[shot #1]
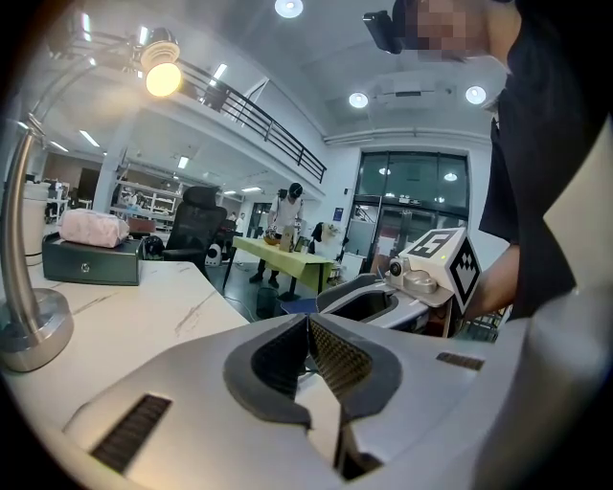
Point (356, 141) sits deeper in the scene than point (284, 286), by 168 cm.
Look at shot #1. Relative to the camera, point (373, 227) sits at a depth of 421 cm.
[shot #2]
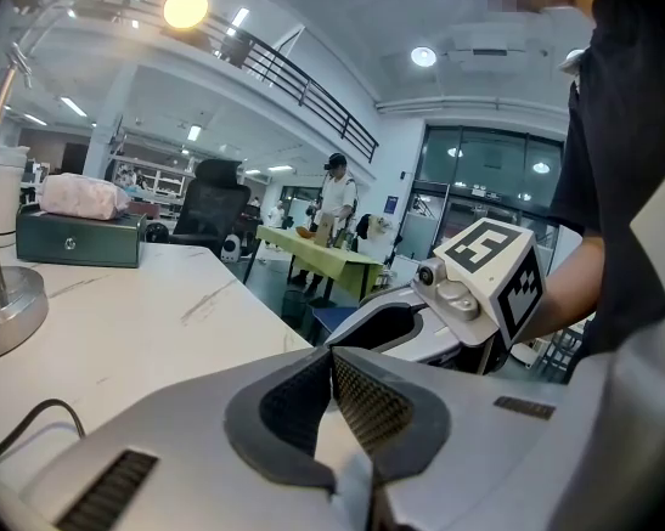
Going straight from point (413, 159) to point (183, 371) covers 522 cm.
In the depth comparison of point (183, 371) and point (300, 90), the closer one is point (183, 371).
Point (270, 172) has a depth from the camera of 524 cm.
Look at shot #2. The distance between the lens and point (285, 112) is 240 cm.
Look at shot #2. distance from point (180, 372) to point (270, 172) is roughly 624 cm
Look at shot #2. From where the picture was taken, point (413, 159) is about 400 cm away.
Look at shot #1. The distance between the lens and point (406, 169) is 372 cm.
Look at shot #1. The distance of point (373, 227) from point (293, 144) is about 342 cm.
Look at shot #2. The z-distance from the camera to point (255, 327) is 22 cm.
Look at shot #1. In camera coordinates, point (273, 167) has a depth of 317 cm.
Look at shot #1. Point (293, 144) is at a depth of 369 cm.
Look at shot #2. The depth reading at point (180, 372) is 12 cm.
